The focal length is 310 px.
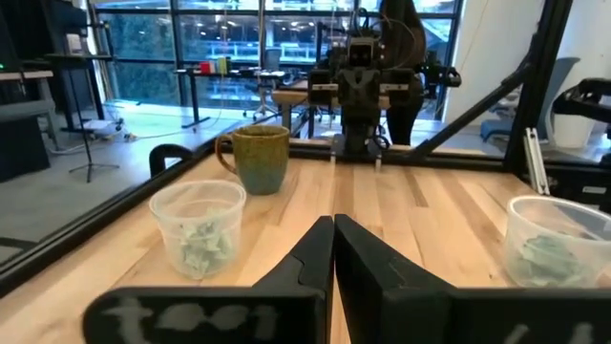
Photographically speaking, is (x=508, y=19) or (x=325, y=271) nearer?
(x=325, y=271)

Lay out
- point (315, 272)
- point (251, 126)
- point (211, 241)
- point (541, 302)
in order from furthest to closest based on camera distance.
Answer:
point (251, 126)
point (211, 241)
point (315, 272)
point (541, 302)

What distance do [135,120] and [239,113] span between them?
147.4 centimetres

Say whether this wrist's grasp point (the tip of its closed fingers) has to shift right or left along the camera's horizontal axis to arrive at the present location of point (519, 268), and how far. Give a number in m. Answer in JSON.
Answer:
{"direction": "right", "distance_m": 0.243}

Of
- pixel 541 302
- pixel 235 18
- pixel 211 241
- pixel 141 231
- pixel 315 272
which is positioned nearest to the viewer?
pixel 541 302

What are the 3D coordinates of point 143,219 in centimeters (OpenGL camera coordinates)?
(-25.7, -6.9, -48.1)

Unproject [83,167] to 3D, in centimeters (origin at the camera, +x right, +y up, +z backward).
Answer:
(-207.3, 7.2, -282.9)

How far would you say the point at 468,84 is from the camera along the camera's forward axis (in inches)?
158.51

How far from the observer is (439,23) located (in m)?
4.00

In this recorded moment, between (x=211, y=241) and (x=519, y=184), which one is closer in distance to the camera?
(x=211, y=241)

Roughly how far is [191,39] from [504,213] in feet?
15.79

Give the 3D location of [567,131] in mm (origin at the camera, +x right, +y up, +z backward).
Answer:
(2690, 456, -3158)

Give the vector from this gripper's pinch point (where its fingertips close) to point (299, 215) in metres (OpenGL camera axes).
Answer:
(-0.024, -0.048, -0.407)

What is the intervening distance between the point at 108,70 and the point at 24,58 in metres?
1.49

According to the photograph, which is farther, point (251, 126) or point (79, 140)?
point (79, 140)

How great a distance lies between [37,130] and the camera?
272.1 centimetres

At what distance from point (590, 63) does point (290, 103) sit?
3232 mm

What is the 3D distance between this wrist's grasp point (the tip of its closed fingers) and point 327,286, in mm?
50

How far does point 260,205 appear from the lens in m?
0.54

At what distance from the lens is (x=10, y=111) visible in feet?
8.51

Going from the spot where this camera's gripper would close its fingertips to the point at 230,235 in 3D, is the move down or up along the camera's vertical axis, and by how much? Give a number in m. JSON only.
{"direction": "down", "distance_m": 0.052}

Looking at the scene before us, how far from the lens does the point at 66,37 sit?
3.42 metres

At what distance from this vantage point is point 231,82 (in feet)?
14.69

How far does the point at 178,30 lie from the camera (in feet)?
14.40

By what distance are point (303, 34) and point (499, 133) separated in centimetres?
273.9

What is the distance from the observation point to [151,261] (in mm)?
388

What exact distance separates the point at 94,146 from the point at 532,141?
395.8 cm
